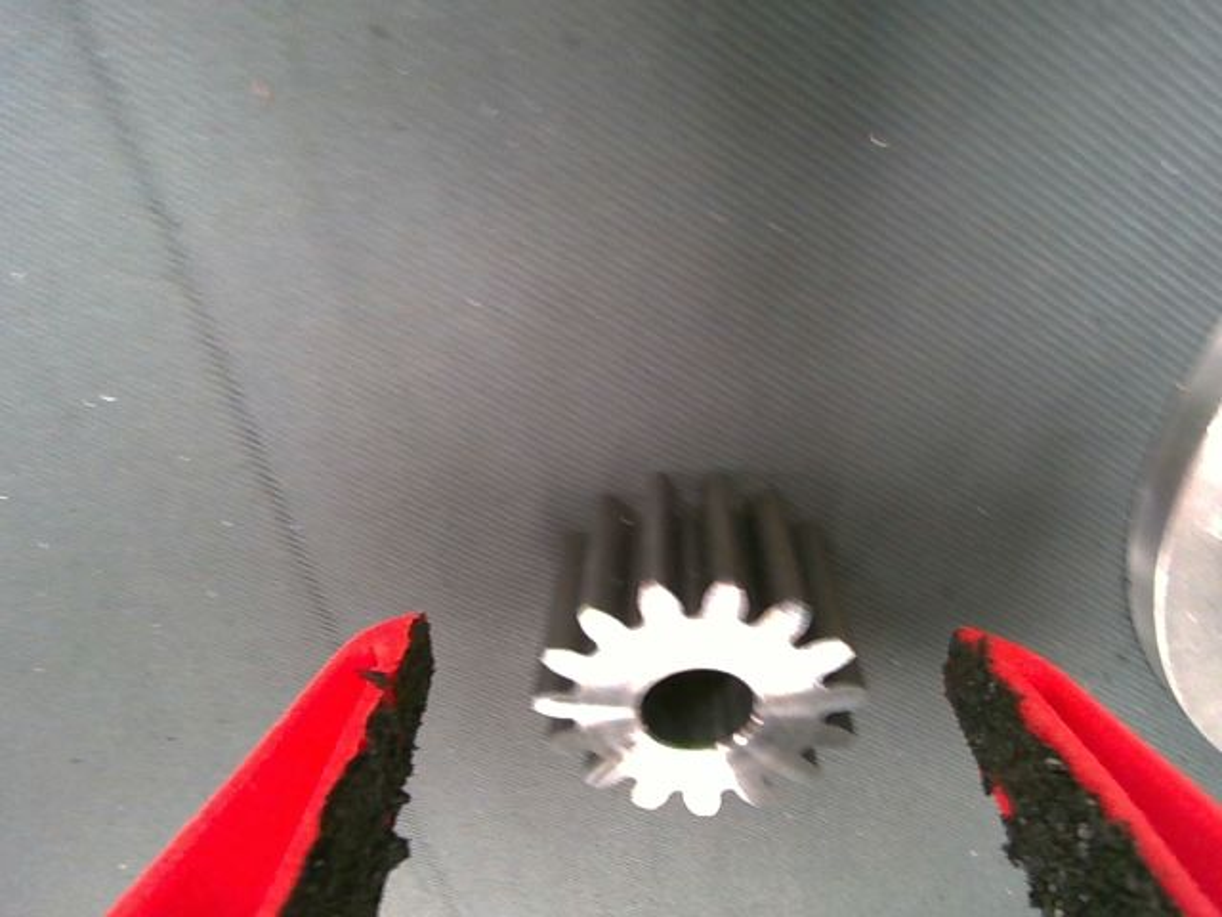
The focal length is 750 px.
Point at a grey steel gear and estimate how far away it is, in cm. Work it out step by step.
Location: (701, 682)
Endpoints: (557, 614), (860, 685)
Apparent size = sqrt((860 - 557)^2 + (685 - 614)^2) = 311 px
True size ≈ 4.0 cm
Depth = focal length * true size / apparent size = 750 * 4.0 / 311 = 9.6 cm
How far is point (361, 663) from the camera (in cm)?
8.6
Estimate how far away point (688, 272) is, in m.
0.091
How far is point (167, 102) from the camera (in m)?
0.083
